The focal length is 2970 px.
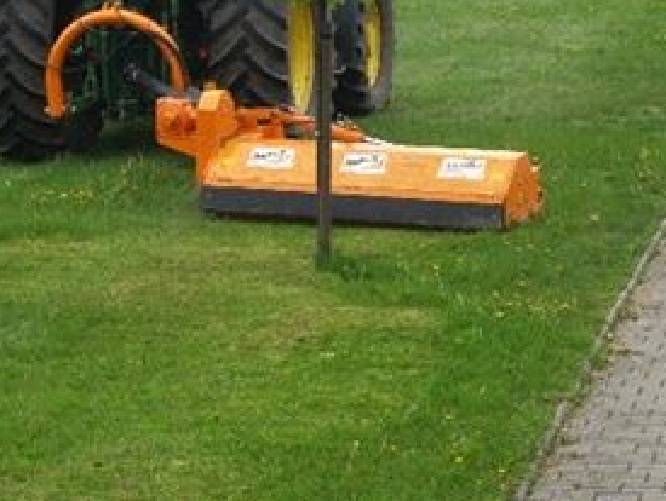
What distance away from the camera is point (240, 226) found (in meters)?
17.2

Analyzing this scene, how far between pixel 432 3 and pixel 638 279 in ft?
42.9

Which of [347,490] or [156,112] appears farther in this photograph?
[156,112]

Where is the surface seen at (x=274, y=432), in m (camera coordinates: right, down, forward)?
(-0.25, 0.77, 12.61)

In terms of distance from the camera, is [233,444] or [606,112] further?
[606,112]

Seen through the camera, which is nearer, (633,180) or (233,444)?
(233,444)

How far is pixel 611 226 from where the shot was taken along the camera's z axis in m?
17.2

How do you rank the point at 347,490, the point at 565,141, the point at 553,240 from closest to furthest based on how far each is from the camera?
1. the point at 347,490
2. the point at 553,240
3. the point at 565,141

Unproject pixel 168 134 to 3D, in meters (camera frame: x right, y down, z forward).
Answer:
(-1.02, -0.72, 18.33)

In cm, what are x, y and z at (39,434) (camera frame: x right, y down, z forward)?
(-123, 77, 1254)

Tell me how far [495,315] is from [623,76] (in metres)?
8.57

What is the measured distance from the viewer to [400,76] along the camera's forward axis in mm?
23327

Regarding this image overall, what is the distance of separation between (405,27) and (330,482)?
15085 mm

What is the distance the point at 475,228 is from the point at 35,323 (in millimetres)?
3248

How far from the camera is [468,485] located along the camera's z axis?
11842 mm

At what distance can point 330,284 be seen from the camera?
15.7 m

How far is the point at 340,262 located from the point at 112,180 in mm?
2981

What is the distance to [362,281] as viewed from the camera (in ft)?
51.4

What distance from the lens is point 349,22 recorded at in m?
20.4

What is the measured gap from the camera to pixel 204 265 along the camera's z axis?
16.1 m

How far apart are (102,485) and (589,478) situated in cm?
199

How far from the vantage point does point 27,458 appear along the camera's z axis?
12.2 metres

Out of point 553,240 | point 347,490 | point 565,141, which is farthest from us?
point 565,141
